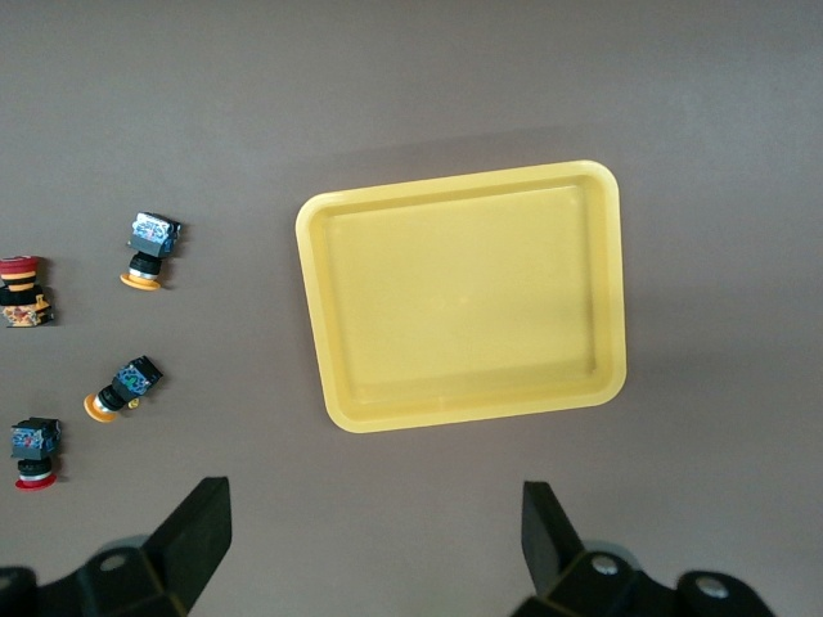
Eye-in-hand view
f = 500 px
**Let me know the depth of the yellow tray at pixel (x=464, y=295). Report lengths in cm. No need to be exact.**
I'd say 55 cm.

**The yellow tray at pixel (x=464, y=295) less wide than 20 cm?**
no

